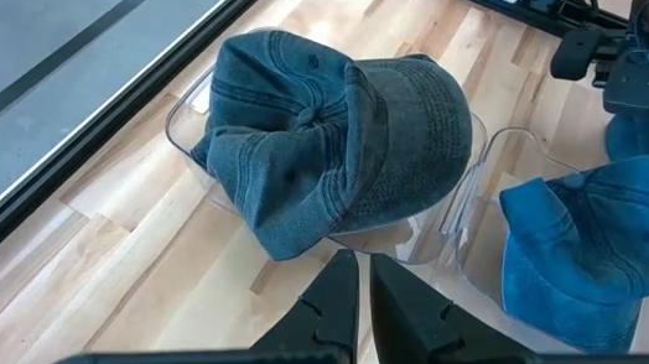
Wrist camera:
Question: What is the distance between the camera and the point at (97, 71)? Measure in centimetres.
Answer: I'd estimate 159.5 cm.

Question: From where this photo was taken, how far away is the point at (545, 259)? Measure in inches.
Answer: I'd say 12.4 in.

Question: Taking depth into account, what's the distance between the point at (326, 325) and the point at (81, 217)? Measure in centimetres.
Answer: 41.3 cm or so.

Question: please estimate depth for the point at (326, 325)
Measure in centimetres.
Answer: It's 6.4 cm away.

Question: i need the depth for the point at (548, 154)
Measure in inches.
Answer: That's 19.0 in.

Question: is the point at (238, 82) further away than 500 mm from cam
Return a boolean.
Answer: false

